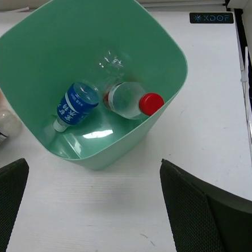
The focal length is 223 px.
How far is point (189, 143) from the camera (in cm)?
49.9
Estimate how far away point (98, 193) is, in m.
0.486
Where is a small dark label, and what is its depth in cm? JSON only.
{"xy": [210, 17], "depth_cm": 57.0}
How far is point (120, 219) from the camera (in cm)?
47.1
